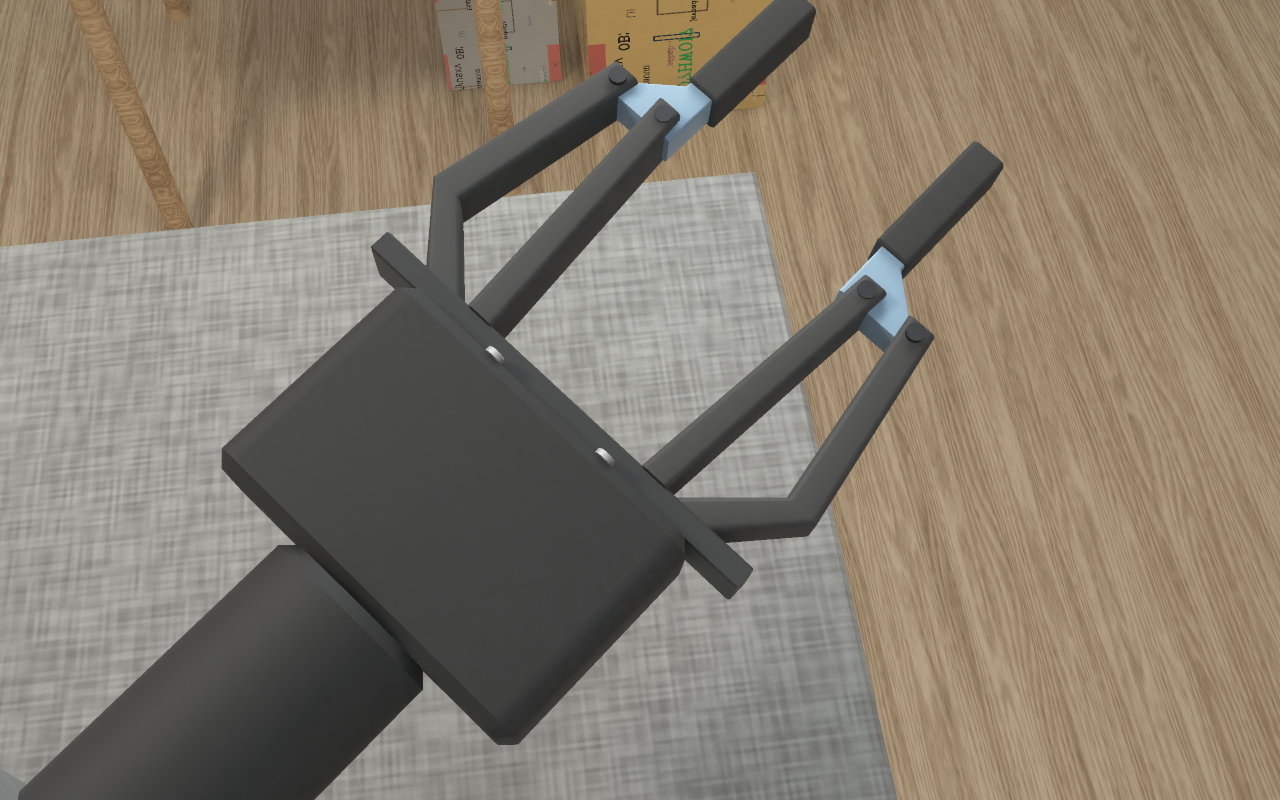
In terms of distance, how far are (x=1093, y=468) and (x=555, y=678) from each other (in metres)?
1.293

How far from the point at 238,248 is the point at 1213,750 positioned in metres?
1.126

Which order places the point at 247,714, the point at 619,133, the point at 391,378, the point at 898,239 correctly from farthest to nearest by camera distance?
1. the point at 619,133
2. the point at 898,239
3. the point at 391,378
4. the point at 247,714

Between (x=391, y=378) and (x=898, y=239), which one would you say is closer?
(x=391, y=378)

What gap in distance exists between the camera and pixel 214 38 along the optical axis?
1857 millimetres

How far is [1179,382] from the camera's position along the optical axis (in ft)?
5.111

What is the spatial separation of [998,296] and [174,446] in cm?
128.6

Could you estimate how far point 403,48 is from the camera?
6.051 feet

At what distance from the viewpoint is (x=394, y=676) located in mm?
302

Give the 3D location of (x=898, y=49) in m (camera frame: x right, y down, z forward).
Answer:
(0.328, -0.444, 1.838)

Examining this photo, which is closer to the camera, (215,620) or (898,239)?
(215,620)

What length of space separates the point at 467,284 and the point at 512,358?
18.0 cm

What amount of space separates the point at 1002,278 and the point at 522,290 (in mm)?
1378

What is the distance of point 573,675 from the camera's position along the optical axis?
12.06 inches

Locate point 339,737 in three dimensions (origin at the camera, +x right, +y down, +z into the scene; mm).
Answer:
(-62, 70, 299)

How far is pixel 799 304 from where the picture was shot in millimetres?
1618

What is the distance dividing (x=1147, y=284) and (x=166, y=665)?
1.501 meters

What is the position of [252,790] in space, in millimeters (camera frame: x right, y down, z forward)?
(-78, 78, 290)

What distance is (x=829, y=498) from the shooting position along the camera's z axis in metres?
0.323

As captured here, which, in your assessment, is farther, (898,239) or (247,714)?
(898,239)

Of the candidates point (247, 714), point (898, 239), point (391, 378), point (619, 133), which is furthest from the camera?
point (619, 133)

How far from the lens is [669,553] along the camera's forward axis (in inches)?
12.23

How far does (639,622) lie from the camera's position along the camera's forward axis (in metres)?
0.433
